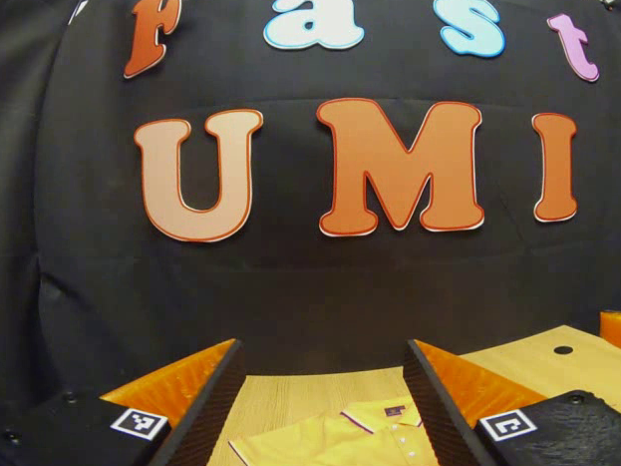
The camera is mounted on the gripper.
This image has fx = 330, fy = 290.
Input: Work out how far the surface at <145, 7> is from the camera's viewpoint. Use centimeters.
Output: 62.7
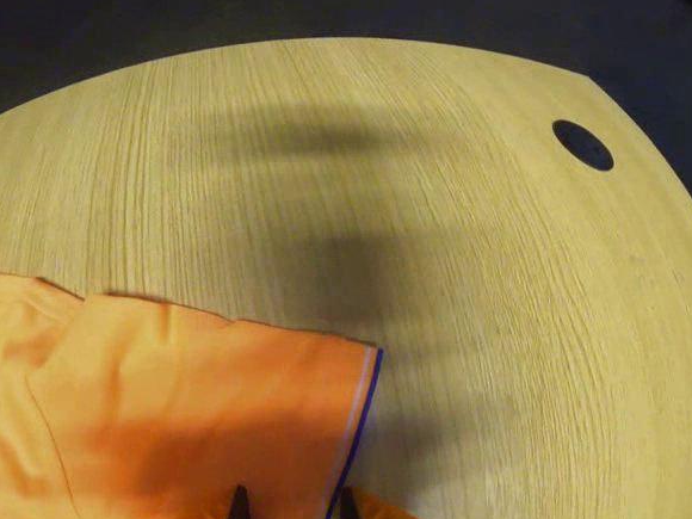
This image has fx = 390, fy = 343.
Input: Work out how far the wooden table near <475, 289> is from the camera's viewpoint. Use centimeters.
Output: 16.5
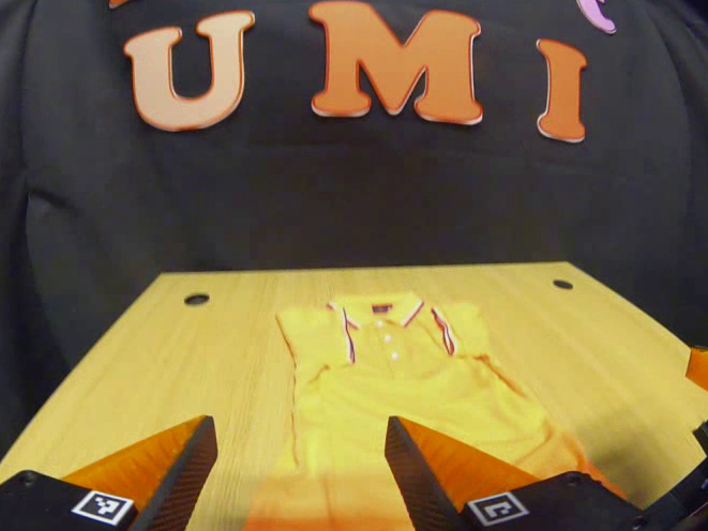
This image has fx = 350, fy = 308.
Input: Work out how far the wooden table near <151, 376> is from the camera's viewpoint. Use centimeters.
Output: 39.7
